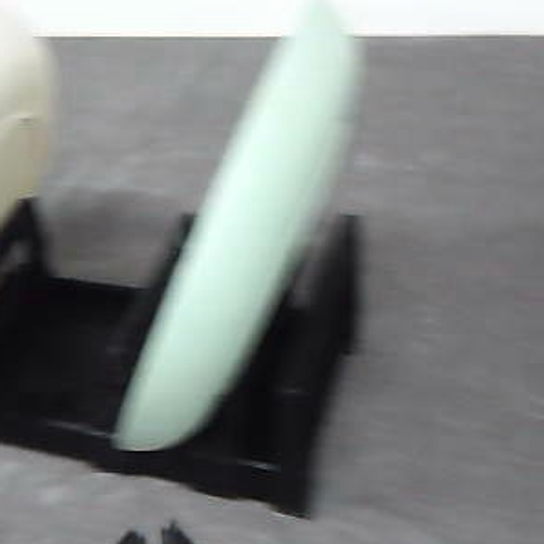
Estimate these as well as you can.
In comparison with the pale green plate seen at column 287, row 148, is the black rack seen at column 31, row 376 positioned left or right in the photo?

Left.

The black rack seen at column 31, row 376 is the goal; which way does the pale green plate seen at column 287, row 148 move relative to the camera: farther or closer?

Farther.

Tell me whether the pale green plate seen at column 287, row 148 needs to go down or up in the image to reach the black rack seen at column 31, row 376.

Down.

